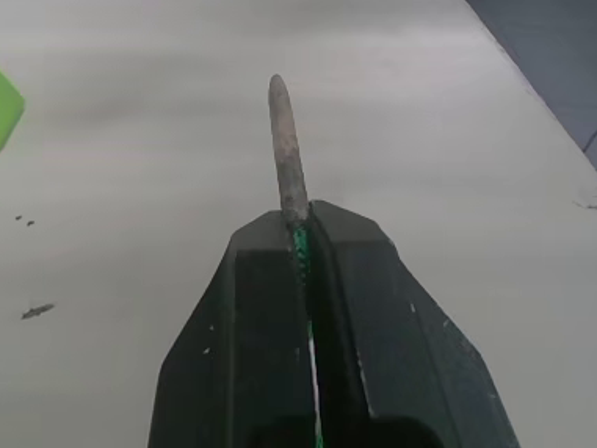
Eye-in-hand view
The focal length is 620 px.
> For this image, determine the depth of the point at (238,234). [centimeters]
8.5 centimeters
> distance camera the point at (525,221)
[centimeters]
18.4 centimeters
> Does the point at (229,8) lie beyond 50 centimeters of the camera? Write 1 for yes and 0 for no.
0
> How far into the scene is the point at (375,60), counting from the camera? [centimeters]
25.3 centimeters
